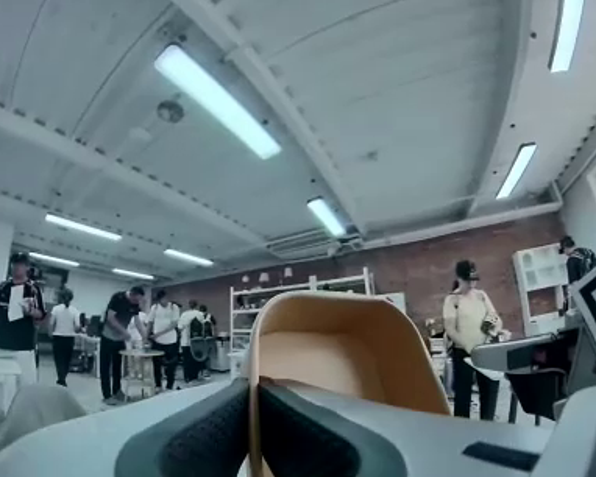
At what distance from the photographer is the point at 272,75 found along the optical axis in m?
1.647

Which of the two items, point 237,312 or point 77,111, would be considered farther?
point 237,312

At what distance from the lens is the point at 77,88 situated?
125.8 centimetres

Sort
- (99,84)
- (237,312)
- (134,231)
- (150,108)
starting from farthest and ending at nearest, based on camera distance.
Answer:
(237,312) > (134,231) > (150,108) > (99,84)

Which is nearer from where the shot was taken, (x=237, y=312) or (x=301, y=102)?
(x=301, y=102)

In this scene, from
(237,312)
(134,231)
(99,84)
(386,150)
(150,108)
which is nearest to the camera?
(99,84)

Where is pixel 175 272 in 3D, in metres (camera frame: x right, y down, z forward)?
(-2.798, 0.752, 4.892)

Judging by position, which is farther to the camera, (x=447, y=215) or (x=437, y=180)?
(x=447, y=215)

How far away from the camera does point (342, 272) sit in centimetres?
467.0

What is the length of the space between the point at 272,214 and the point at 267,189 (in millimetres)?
701

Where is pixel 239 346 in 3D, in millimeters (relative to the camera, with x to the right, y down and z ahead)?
(-1140, 2227, 4402)

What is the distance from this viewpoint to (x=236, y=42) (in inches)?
48.41

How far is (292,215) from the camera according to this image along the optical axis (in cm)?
391.9

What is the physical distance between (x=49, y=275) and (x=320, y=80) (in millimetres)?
6515

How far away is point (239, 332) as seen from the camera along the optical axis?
14.669 feet

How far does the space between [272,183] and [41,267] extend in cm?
570.6

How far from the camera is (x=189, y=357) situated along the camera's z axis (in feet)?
11.494

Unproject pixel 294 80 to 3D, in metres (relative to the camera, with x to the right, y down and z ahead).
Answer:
(0.014, -1.277, 1.761)

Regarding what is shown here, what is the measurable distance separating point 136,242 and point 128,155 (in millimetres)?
2492

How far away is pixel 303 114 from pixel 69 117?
2.213 meters

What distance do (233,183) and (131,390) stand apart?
3242 mm

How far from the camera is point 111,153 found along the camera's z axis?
2.030 metres

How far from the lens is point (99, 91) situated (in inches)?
53.88
